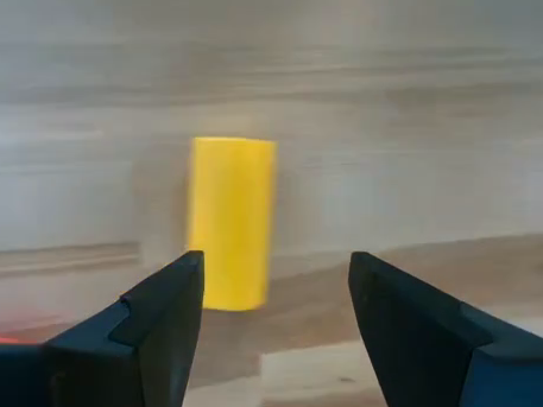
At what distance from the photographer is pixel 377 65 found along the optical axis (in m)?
0.165

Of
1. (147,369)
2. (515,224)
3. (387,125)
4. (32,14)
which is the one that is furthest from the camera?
(515,224)

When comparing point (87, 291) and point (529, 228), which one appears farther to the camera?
point (529, 228)

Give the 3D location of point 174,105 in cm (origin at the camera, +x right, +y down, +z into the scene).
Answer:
(-3.8, -3.9, 14.9)

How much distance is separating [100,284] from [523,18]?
0.217 meters

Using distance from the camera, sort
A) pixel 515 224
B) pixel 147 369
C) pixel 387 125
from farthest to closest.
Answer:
pixel 515 224
pixel 387 125
pixel 147 369

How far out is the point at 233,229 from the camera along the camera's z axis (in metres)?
0.135

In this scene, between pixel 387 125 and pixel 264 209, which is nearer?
pixel 264 209

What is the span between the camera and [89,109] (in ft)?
0.466

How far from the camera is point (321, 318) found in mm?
175

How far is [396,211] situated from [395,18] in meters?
0.083

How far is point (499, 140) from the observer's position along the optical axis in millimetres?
184

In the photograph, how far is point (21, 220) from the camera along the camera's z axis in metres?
0.142

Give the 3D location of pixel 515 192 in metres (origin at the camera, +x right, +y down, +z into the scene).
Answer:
(0.116, -0.005, 0.189)

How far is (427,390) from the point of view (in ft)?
0.234

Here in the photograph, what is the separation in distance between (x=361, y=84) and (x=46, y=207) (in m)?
0.137

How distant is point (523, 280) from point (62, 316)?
0.215 m

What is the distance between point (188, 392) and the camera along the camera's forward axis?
0.166 meters

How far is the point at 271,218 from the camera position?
0.537 ft

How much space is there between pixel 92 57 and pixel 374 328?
133mm

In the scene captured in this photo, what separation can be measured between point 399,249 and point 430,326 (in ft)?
0.374

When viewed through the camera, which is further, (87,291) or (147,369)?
(87,291)

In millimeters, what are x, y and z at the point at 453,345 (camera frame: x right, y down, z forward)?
(29, 23, 64)
